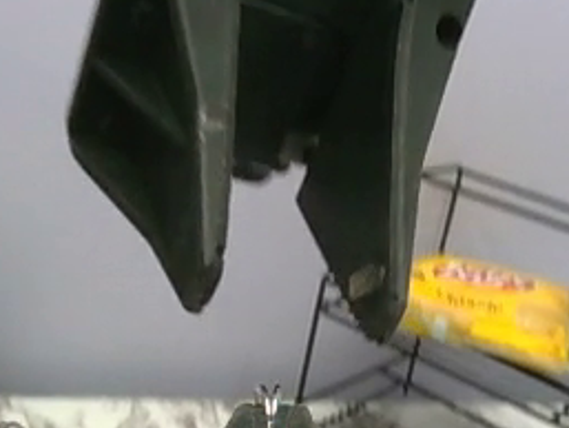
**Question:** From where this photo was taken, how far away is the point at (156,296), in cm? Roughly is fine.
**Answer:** It's 81 cm away.

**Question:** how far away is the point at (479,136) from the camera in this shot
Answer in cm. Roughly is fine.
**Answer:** 85 cm, roughly.

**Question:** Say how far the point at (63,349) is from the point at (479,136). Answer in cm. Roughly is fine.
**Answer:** The distance is about 44 cm.

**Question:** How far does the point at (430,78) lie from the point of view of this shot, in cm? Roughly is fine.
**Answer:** 22 cm.

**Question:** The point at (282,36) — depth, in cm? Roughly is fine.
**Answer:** 24 cm, roughly.

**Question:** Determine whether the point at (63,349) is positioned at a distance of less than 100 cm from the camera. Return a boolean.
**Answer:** True

